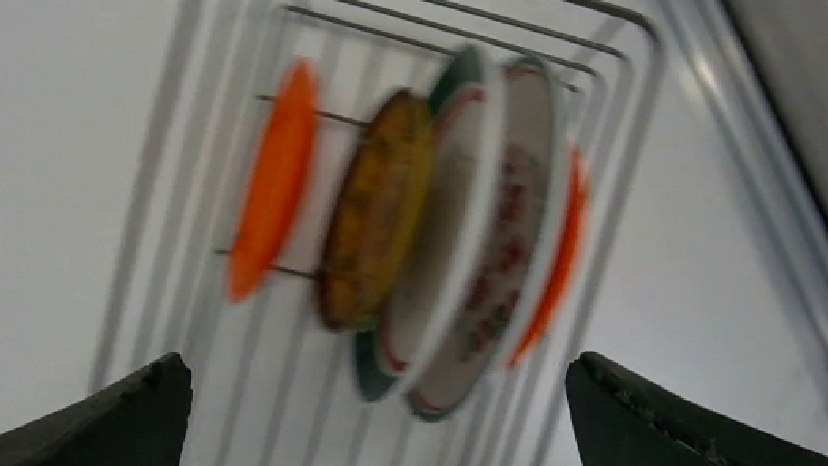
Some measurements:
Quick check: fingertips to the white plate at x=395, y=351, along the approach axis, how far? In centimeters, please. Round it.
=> 10 centimeters
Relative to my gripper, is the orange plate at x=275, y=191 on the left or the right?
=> left
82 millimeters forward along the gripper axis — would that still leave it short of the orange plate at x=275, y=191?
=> yes
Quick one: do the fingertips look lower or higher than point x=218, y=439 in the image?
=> higher
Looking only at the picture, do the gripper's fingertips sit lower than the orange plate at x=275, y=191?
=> yes
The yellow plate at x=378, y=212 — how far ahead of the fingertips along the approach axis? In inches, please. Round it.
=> 7 inches
